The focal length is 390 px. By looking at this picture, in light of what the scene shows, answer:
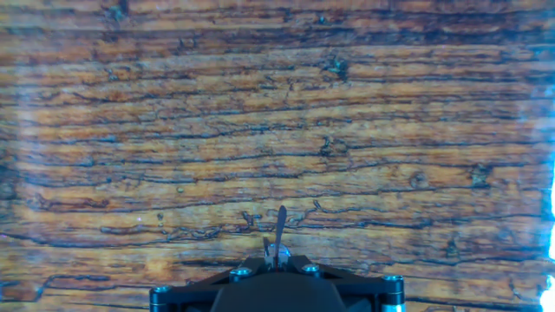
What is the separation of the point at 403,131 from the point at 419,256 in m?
0.13

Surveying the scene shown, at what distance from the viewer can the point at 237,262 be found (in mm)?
393

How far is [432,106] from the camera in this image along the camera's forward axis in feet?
1.25

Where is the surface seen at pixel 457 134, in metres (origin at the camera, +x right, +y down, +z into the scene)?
(0.172, -0.026, 0.384)

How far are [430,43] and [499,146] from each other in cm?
12.1

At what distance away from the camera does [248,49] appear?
373 mm

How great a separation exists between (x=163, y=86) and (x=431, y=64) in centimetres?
25.8

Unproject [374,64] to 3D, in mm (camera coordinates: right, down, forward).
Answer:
(89, -93, 376)

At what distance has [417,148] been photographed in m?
0.38

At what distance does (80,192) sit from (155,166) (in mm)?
78

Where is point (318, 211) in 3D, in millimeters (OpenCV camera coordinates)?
(38, 50, 390)

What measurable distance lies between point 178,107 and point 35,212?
0.18 m

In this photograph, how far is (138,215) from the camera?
388 mm

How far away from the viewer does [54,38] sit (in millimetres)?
370

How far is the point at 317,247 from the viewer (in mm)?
393

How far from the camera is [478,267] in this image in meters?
0.40

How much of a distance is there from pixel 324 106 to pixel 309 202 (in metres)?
0.10

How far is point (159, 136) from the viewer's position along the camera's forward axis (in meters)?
0.38
